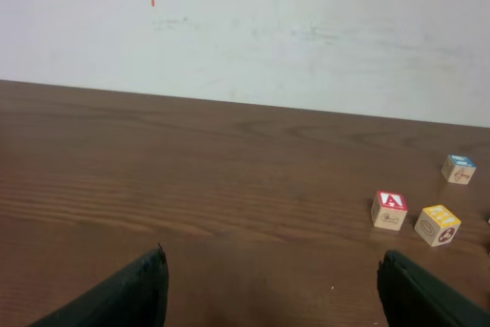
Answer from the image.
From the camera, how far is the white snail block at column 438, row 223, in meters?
Approximately 0.323 m
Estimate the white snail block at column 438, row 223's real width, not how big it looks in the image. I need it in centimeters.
Approximately 4.3 cm
